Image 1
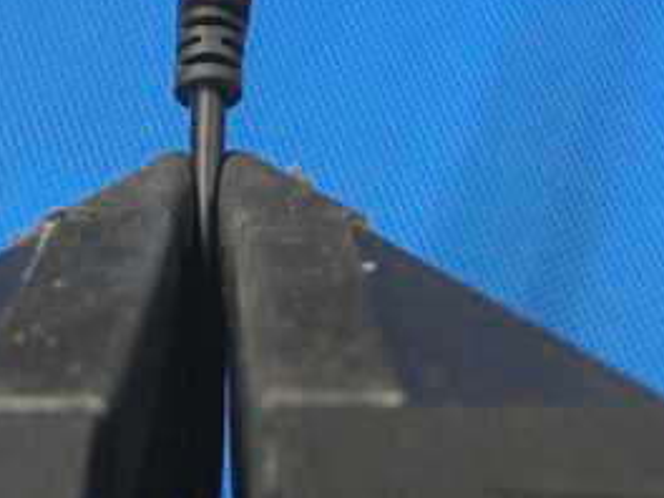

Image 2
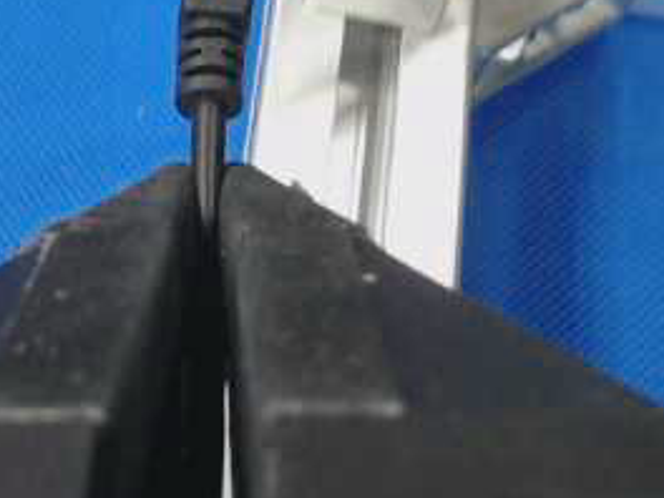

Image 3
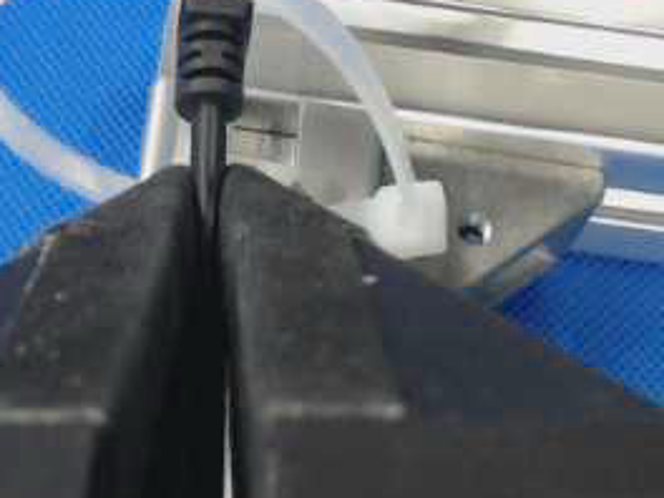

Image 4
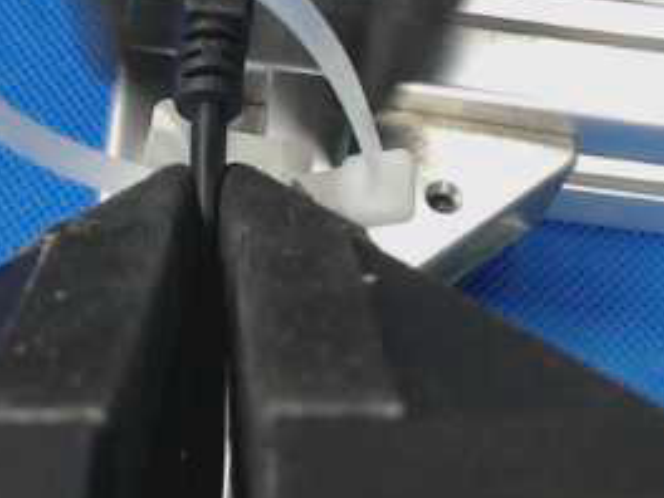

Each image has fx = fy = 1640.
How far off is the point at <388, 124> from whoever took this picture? Roughly 19.6 cm.
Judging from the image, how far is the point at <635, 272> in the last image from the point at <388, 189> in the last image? Roughly 5.3 cm.
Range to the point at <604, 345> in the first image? Roughly 22.9 cm.
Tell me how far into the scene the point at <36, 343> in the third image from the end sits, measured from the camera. Roughly 9.7 cm.
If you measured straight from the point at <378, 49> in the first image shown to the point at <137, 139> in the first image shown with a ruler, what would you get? Roughly 3.9 cm.
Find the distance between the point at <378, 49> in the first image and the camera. Roughly 24.8 cm.
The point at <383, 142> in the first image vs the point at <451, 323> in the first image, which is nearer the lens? The point at <451, 323> in the first image.
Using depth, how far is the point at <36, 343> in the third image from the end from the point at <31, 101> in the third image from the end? Roughly 15.3 cm.
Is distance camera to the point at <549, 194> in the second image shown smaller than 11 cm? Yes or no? No.
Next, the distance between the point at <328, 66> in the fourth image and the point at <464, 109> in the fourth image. Roughly 3.3 cm.
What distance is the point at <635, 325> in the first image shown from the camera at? Roughly 23.0 cm.
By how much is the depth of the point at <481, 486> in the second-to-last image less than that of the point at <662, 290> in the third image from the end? 16.3 cm.
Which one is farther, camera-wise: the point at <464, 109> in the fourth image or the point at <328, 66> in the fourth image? The point at <464, 109> in the fourth image.
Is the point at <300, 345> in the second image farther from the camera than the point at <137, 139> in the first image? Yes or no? No.
